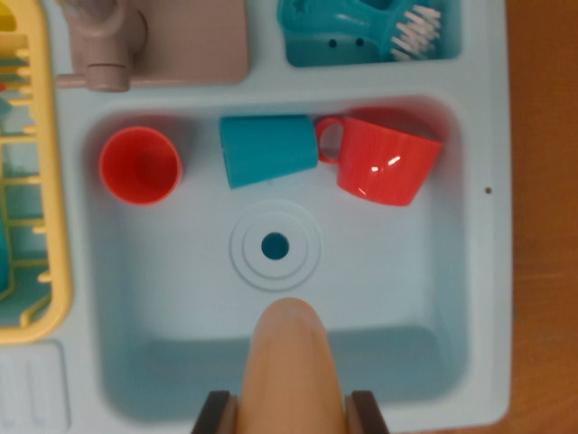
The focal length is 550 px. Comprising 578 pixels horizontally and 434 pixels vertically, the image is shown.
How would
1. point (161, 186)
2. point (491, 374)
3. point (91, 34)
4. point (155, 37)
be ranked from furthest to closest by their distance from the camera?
point (161, 186), point (491, 374), point (155, 37), point (91, 34)

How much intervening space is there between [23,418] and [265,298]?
0.150m

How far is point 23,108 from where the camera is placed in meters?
0.325

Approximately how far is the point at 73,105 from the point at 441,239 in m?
0.217

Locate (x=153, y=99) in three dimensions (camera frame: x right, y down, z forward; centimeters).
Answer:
(-7.0, -6.2, 27.8)

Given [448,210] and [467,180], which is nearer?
[467,180]

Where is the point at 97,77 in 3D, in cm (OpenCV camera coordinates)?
(-8.0, -6.0, 22.9)

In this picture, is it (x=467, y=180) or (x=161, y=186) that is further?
(x=161, y=186)

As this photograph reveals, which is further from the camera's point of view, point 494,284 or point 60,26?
point 494,284

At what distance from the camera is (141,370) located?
340 mm

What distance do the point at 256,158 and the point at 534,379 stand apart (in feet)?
0.905

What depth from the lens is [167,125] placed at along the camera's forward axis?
1.080 feet

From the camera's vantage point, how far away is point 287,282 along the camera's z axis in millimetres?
357

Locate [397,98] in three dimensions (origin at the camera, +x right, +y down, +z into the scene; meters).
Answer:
(0.056, -0.067, 0.297)

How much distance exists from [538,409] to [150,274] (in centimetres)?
30.8

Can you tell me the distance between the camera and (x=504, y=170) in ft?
0.973

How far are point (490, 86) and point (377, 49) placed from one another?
0.067 meters

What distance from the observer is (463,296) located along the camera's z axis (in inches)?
12.24

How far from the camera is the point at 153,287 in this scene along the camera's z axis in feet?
1.145

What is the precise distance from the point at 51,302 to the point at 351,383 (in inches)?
6.93

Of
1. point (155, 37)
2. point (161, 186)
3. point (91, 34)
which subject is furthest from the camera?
point (161, 186)

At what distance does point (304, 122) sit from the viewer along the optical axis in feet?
1.051

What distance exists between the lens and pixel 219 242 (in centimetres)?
35.1
